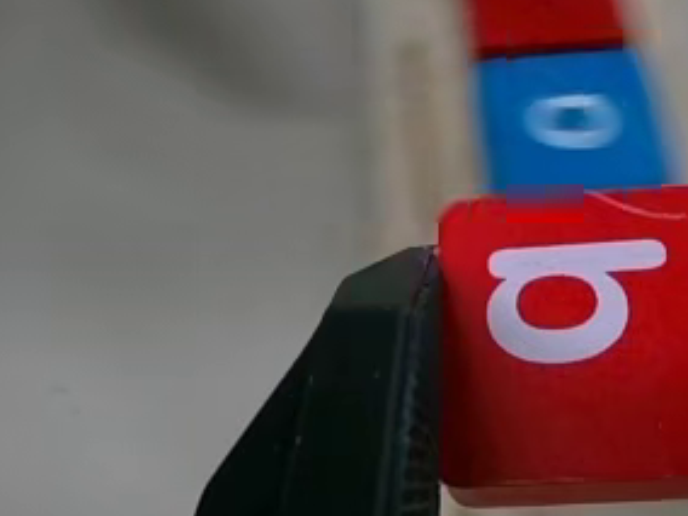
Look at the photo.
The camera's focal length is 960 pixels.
From where the camera sits, does pixel (568,163) lie nearer than pixel (381,83)?
A. Yes
B. No
Answer:
A
How far does the camera sit from pixel (134,1)?
A. 17.1 inches
B. 7.8 inches
Answer:
B
Pixel (679,347) or pixel (330,478): which one is nearer the camera?
A. pixel (330,478)
B. pixel (679,347)
Answer:
A
Is pixel (354,444) nearer to the point the photo was taken from than pixel (388,139)?
A. No
B. Yes
Answer:
B
Pixel (330,478) from pixel (568,163), distance?
A. 1.3 inches
B. 2.3 inches
C. 0.8 inches
D. 3.9 inches
Answer:
D
